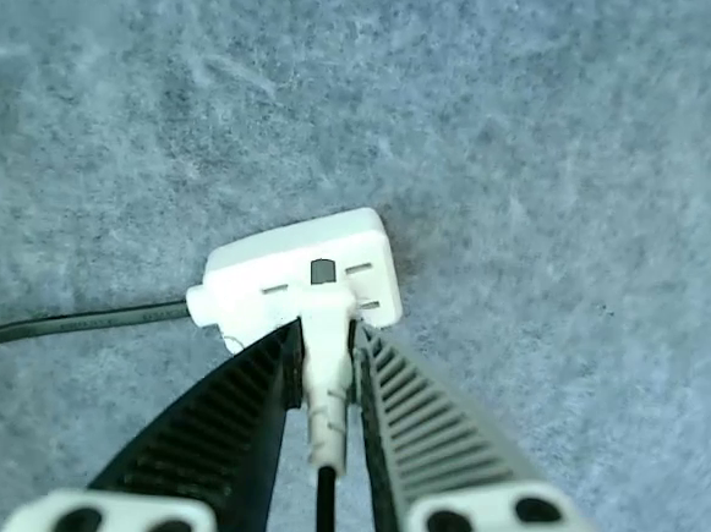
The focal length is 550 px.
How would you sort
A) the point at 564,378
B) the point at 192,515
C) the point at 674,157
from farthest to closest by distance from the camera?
the point at 564,378 → the point at 674,157 → the point at 192,515

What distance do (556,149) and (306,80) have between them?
70 millimetres

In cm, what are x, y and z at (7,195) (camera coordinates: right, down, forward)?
(-9.2, -1.9, 14.4)

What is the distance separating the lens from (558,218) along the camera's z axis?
0.529ft

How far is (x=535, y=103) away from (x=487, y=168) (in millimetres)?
20

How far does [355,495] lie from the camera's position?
21.1 cm

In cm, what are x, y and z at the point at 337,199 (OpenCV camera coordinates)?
(-0.5, -1.8, 15.3)

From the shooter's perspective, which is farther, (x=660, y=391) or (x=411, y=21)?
(x=660, y=391)

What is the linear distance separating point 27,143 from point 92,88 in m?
0.02

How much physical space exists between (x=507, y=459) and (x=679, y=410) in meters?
0.15

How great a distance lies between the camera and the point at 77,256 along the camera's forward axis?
0.15 metres

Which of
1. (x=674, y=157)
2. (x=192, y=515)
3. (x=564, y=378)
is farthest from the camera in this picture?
(x=564, y=378)

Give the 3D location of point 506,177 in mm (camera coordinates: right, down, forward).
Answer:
(42, -24, 154)

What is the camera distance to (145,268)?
0.16 m

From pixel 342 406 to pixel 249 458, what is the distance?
0.03 m

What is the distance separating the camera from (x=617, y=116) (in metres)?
0.15

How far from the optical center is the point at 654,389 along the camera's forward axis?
7.77 inches

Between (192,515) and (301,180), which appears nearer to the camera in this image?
(192,515)

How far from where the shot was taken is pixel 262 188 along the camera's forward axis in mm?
149

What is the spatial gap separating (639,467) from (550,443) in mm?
41

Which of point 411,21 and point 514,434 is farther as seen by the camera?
point 514,434

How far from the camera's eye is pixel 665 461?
216 millimetres

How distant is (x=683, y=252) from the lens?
171 millimetres
